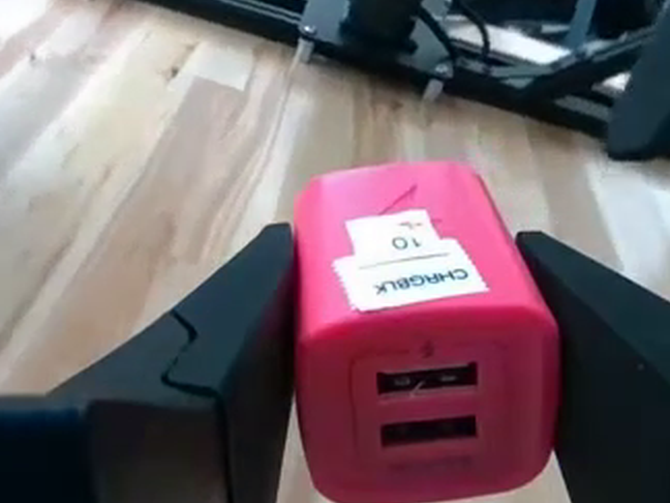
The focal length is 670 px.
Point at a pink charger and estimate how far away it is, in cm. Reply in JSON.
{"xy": [429, 334], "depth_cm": 7.8}
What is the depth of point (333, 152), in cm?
43.2
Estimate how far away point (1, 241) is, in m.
0.296
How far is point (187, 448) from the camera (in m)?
0.055
